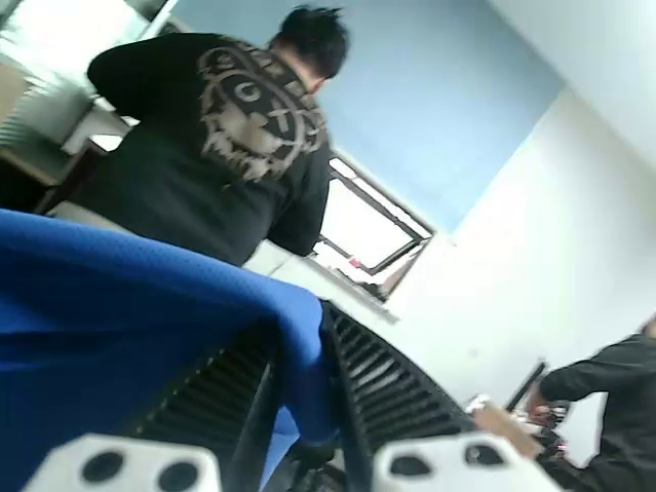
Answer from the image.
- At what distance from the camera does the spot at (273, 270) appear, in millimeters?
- 2261 millimeters
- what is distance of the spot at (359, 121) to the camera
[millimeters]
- 2256 millimeters
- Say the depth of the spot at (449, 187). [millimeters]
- 2397 millimeters
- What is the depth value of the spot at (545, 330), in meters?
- 2.654 meters
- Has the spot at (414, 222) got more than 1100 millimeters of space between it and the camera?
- yes
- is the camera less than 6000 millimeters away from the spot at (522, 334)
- yes
